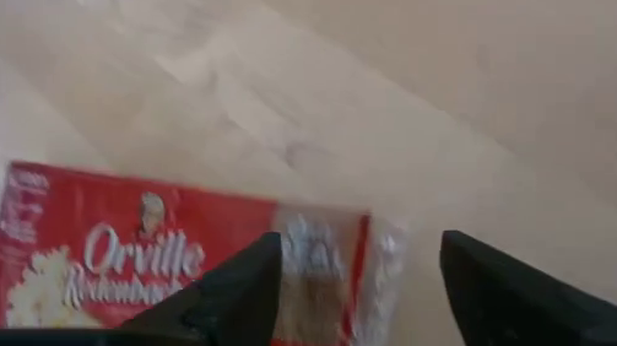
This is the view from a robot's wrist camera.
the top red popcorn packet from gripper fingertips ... 9.6 cm.
